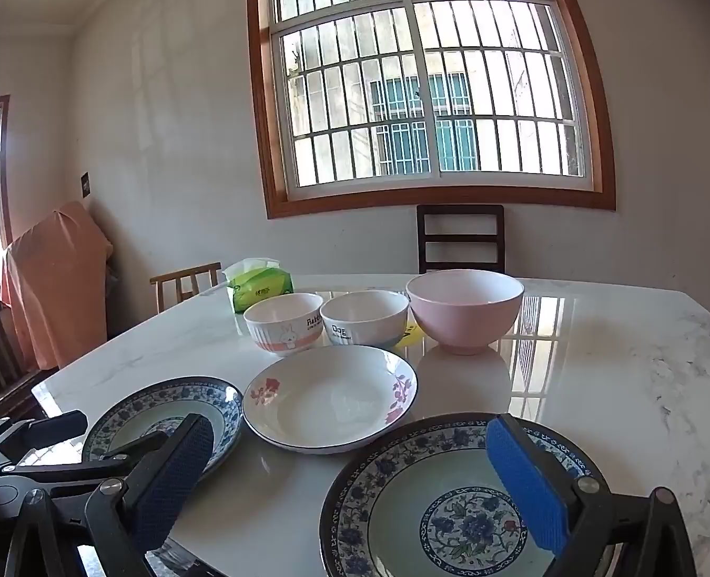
[request] What's the camera depth reading for the point at (428, 108) in cm? Just the number.
[reply] 119.6
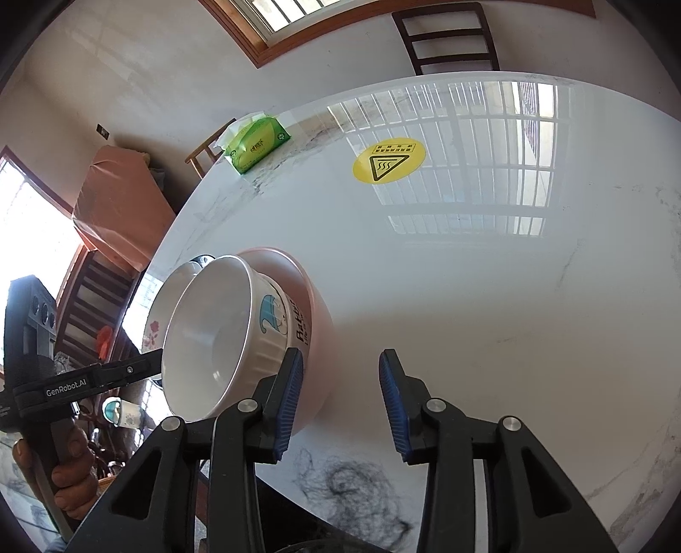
[request] What's the camera depth reading for the point at (157, 411) in cm? Just the number.
[reply] 28.5
